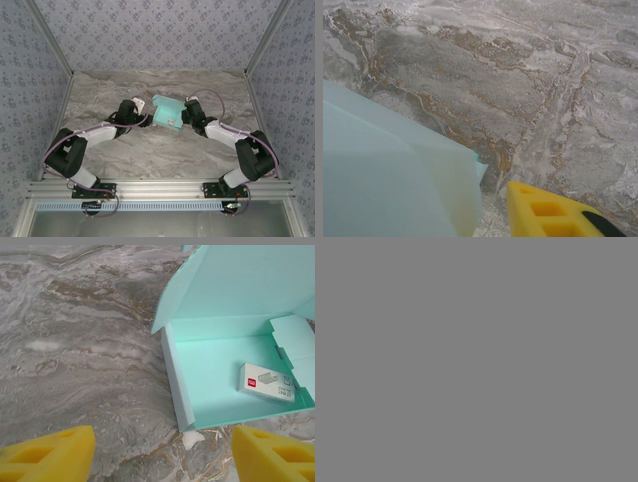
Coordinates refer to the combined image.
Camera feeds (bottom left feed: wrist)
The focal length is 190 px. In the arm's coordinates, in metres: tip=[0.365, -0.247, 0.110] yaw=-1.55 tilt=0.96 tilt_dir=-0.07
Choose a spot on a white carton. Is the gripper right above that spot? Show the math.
White carton: pixel (266, 383)
Spot straight below the gripper: (149, 452)
Offset right in the image ~ 0.119 m
Offset up in the image ~ 0.066 m
Image right, in the arm's axes = (cos(yaw), sin(yaw)) = (cos(-1.55), sin(-1.55)) = (0.021, -1.000)
Image up, in the arm's axes = (-sin(yaw), cos(yaw)) = (1.000, 0.021)
Move = offset right * image right + offset up * image up = 0.119 * (0.021, -1.000) + 0.066 * (1.000, 0.021) = (0.068, -0.118) m
Goal = tip + move = (0.365, -0.247) + (0.068, -0.118) = (0.433, -0.365) m
Length of the move = sqrt(0.068**2 + (-0.118)**2) = 0.136 m
Lined up (within 0.02 m)? 0.136 >= 0.02, so no
